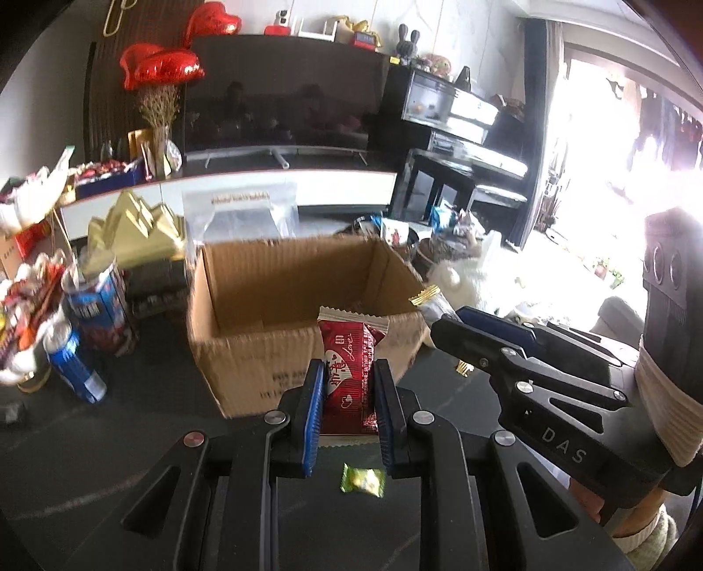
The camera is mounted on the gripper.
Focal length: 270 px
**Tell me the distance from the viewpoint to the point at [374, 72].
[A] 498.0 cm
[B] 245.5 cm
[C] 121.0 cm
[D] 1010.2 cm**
[C]

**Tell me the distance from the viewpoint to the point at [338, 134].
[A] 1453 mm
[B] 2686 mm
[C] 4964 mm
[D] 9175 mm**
[A]

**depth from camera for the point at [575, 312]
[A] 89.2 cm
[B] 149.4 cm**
[B]

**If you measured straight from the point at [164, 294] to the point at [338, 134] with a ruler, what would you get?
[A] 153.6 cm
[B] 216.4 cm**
[A]

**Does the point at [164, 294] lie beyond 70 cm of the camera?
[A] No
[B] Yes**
[A]

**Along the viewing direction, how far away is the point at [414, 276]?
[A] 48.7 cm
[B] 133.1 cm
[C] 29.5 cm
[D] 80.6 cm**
[C]

